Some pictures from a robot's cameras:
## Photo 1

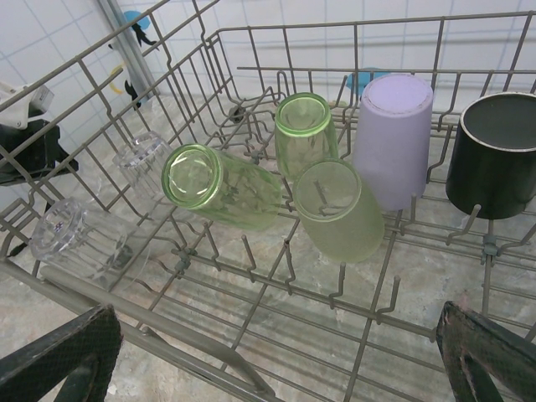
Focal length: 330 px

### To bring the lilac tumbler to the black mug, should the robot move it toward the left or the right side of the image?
right

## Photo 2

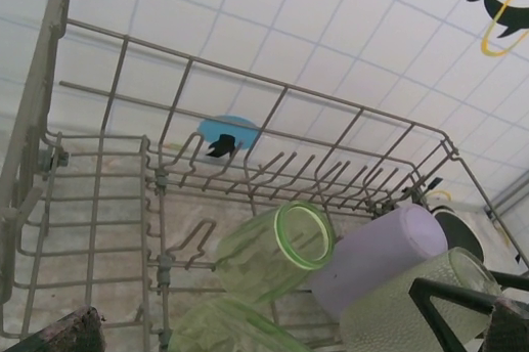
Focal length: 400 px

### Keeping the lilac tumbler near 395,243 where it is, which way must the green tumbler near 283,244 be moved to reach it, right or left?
right

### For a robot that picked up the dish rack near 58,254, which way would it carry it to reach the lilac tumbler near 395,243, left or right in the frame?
right

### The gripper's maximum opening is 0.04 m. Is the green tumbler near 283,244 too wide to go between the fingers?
yes

